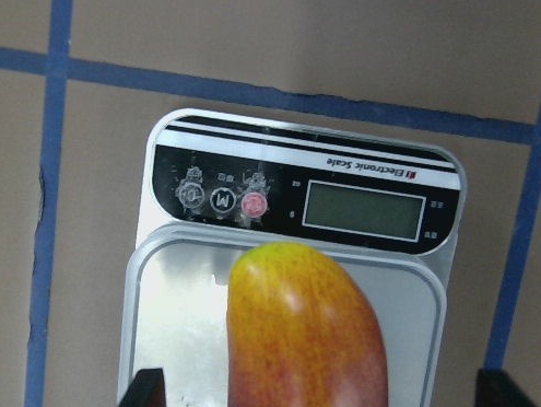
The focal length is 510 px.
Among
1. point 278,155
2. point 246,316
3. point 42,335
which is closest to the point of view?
point 246,316

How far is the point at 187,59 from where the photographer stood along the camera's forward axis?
0.25 m

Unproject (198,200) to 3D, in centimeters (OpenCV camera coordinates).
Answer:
(-3.4, -0.1, 23.6)

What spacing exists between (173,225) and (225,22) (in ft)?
0.33

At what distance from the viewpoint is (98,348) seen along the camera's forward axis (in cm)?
26.0

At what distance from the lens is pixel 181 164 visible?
0.23 metres

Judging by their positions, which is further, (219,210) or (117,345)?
(117,345)

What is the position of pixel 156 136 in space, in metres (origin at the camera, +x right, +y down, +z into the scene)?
(-0.052, -0.031, 0.233)

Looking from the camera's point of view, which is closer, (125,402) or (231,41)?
(125,402)

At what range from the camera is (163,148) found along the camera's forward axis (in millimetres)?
234

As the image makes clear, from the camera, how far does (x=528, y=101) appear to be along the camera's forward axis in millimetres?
253

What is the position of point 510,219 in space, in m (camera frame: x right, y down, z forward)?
(0.122, 0.008, 0.258)

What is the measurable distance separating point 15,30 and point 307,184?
15.7 centimetres

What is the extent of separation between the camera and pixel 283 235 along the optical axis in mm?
238

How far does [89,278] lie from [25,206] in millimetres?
47

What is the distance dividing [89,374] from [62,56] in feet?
0.53

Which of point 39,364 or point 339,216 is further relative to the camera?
point 39,364

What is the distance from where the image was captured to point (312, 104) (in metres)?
0.25

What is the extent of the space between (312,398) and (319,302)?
0.03m

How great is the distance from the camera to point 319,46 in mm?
248

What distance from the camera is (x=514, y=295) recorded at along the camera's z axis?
0.26 meters

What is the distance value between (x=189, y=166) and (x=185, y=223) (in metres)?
0.03

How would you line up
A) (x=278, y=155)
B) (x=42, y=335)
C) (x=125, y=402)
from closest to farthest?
1. (x=125, y=402)
2. (x=278, y=155)
3. (x=42, y=335)
